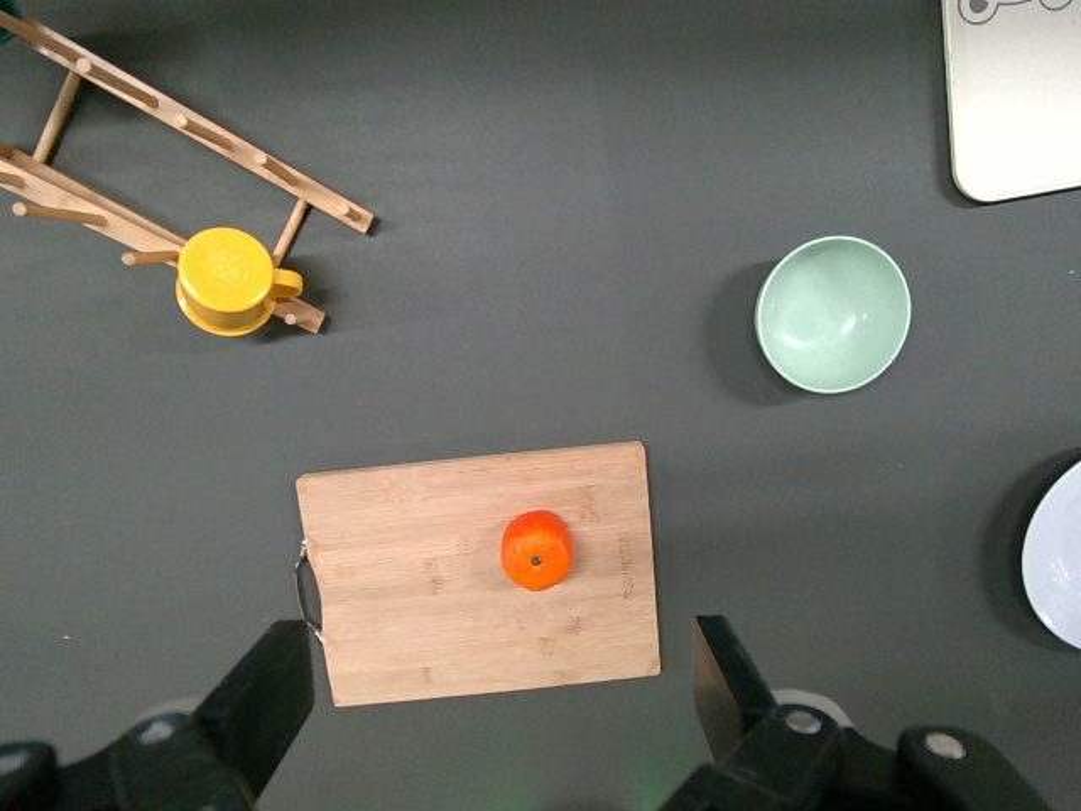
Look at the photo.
### Find the true width of the bamboo cutting board. Use m. Just the number.
0.323

### The orange width? Use m. Just the number.
0.062

### what is distance of the bamboo cutting board to the camera
Use m. Just the number.
0.642

### Say the depth of the orange. Use m. Just the number.
0.572

